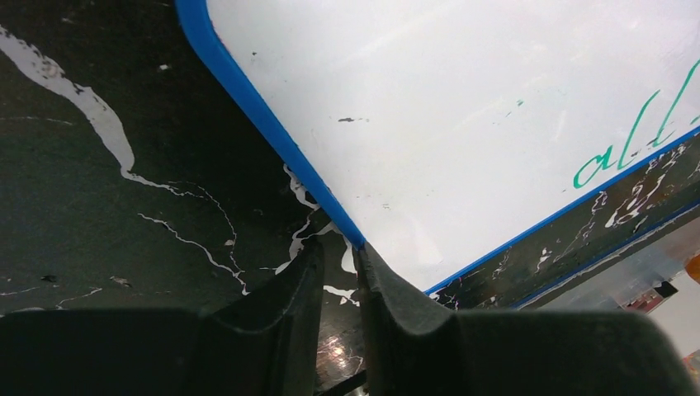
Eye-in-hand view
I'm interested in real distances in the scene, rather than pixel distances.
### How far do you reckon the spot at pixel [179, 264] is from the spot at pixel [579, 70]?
about 16.4 cm

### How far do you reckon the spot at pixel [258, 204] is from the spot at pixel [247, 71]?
about 4.7 cm

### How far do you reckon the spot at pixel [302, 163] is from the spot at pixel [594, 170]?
about 18.1 cm

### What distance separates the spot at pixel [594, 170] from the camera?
about 20.3 cm

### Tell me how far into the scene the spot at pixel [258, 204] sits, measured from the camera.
about 11.9 cm

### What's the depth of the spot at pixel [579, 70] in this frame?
about 13.3 cm

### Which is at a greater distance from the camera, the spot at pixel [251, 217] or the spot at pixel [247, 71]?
the spot at pixel [251, 217]

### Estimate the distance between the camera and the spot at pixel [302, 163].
about 11.3 cm

